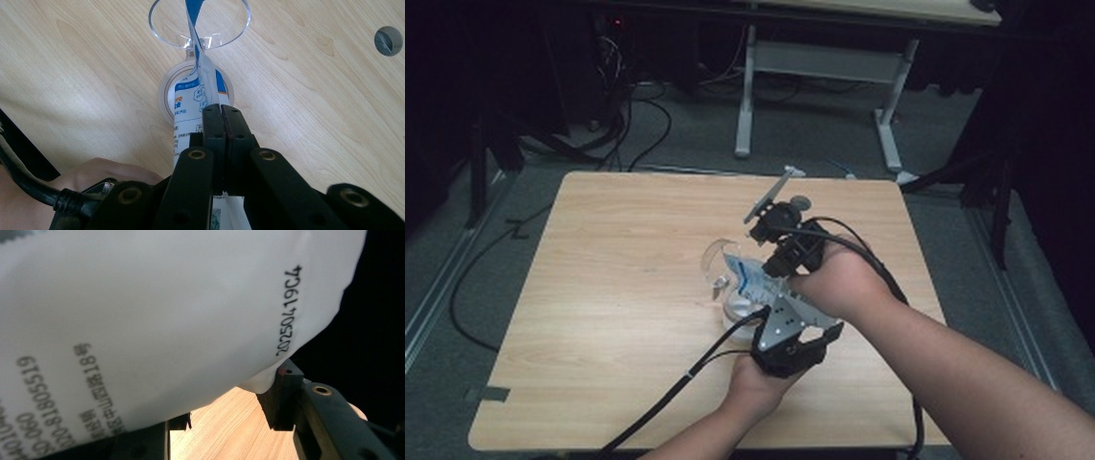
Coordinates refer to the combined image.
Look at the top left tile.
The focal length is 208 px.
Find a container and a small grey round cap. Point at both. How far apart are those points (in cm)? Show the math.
Container: at (167, 94), depth: about 30.5 cm
Small grey round cap: at (388, 40), depth: about 33.5 cm
Offset across the image: about 36.4 cm
Depth offset = 33.5 - 30.5 = 3.0 cm
Straight-line distance = sqrt(offset across the image^2 + depth offset^2) = sqrt(36.4^2 + 3.0^2) = 36.5 cm
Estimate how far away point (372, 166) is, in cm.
32.6
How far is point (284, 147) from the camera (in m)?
0.316
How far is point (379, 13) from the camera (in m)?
0.336
